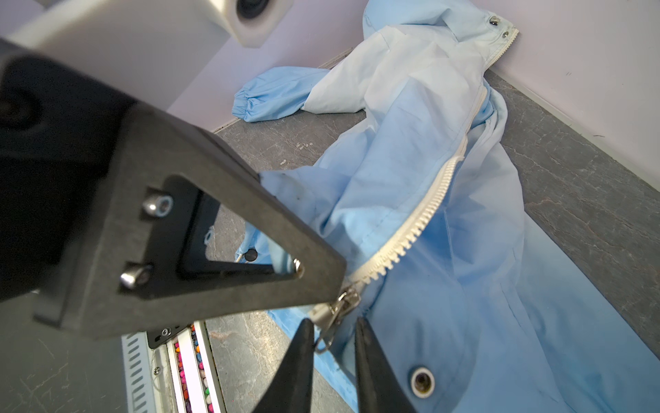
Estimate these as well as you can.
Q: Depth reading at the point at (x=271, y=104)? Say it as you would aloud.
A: Fifty centimetres
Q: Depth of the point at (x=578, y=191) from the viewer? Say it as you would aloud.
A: Thirty-seven centimetres
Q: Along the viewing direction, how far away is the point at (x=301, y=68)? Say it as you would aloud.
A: Fifty-three centimetres
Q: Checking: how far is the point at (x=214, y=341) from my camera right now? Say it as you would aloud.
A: Thirty-six centimetres
